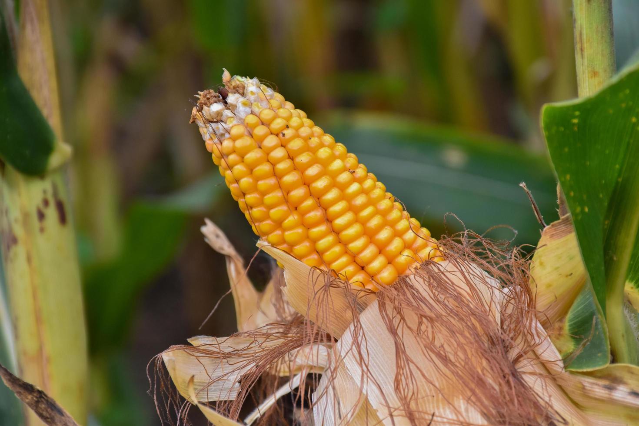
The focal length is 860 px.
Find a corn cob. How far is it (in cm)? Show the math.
Pixel: (306, 186)
Edge pixels: (198, 92), (404, 273)
Size in pixels = √((404 − 198)² + (273 − 92)²) = 274 px
Real size ≈ 11.7 cm
Distance from the camera = focal length × real size / size in pixels = 860 × 11.7 / 274 = 36.7 cm
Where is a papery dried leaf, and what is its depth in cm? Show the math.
Pixel: (319, 294)
Edge pixels: (259, 244), (352, 317)
Size in pixels = √((352 − 259)² + (317 − 244)²) = 118 px
Real size ≈ 5.0 cm
Distance from the camera = focal length × real size / size in pixels = 860 × 5.0 / 118 = 36.4 cm
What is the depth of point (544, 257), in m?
0.36
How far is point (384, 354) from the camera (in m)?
0.36
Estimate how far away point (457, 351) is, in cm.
36.1
